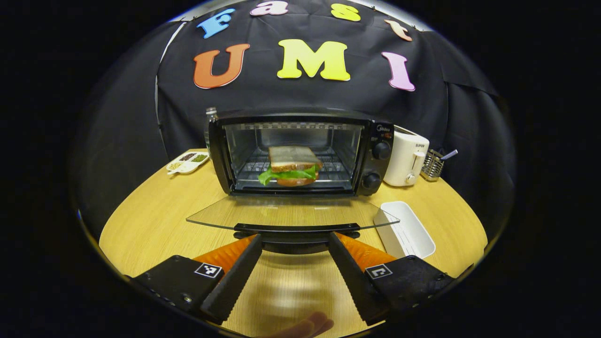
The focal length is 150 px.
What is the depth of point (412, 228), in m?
0.185
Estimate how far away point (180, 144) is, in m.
0.620
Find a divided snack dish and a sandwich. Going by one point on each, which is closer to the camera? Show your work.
Divided snack dish: at (182, 165), depth ≈ 39.6 cm
Sandwich: at (295, 165), depth ≈ 25.5 cm
Comparison: 25.5 < 39.6
Closer: sandwich
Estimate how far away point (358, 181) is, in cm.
27.2
